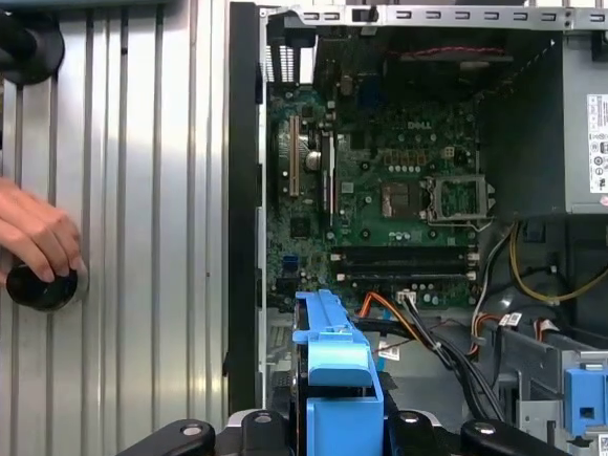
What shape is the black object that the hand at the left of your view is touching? It looks round.
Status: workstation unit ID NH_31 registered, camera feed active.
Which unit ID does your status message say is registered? The registered unit ID is NH_31.
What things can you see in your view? I can see an open computer case with a green circuit board, cables, a metal power supply box, a blue gripper, a ridged metal surface, and a hand on a black object.
Tell me the distance between the black knob located at (41, 287) and the motherboard located at (388, 204). [inches] Leave out the unit. 14.6
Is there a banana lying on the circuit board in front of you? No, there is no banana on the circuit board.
What distance is the motherboard located at (388, 204) from the camera at in inches? Leave out the unit. 18.0
Please tell me the depth of the black knob located at (41, 287) as seen from the camera. [inches] Leave out the unit. 16.3
Depth reading at the point at (28, 430) in inches? Leave out the unit. 18.1
